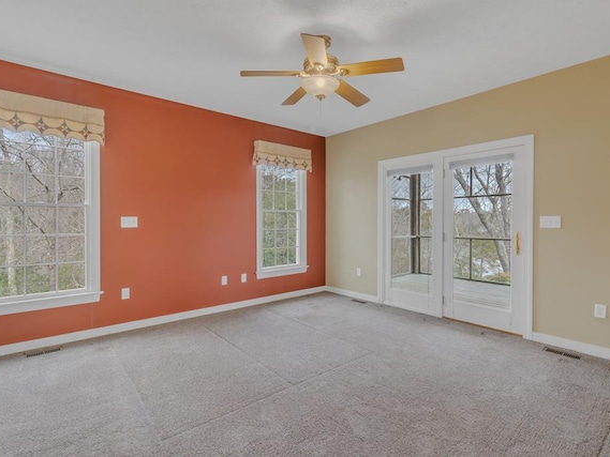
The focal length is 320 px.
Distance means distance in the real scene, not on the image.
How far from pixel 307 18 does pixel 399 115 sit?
8.15ft

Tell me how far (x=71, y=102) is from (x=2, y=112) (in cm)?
58

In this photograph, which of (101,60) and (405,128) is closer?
(101,60)

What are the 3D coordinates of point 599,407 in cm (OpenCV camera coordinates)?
(195, 118, 218)

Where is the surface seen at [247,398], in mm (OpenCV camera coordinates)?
(-406, 1189, 2255)

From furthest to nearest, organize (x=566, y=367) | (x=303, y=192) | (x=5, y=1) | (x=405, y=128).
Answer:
(x=303, y=192) → (x=405, y=128) → (x=566, y=367) → (x=5, y=1)

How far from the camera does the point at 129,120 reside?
11.8 ft

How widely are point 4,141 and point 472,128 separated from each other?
15.8ft

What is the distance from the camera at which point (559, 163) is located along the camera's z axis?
126 inches

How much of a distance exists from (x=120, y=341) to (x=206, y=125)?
8.97 ft

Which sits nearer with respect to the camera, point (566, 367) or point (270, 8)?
point (270, 8)

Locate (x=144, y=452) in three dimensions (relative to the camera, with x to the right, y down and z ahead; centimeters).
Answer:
(-86, 120, 172)

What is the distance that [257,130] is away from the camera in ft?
15.5

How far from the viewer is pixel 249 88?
3.55 metres

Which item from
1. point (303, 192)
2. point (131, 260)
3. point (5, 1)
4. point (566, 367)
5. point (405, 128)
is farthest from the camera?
point (303, 192)

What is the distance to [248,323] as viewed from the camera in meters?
3.86

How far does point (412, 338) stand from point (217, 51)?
335 centimetres

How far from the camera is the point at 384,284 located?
4.77 meters

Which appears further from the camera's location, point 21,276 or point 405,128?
point 405,128

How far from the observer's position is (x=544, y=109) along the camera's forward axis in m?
3.27

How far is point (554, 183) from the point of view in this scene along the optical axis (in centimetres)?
322

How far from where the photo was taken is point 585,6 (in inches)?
88.4

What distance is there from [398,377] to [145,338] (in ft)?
8.31
